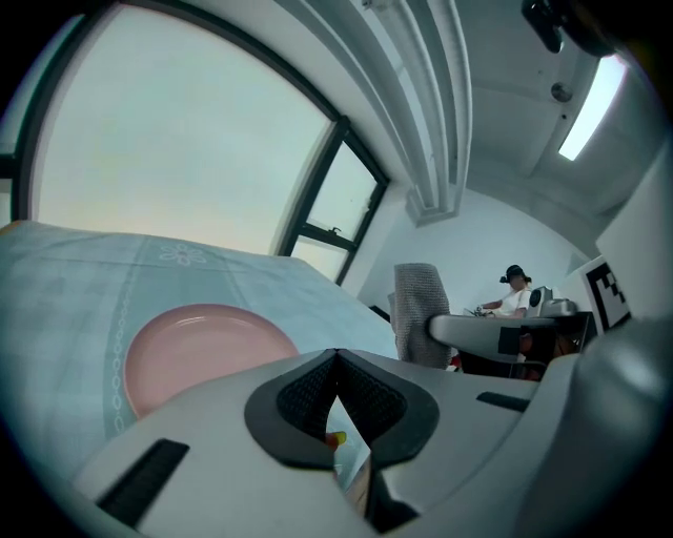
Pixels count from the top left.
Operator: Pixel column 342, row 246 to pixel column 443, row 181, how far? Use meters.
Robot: 1.33 m
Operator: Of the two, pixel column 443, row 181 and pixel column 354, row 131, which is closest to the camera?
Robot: Pixel column 354, row 131
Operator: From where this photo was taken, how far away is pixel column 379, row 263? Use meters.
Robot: 1.75 m
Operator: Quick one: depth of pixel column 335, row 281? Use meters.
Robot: 1.86 m
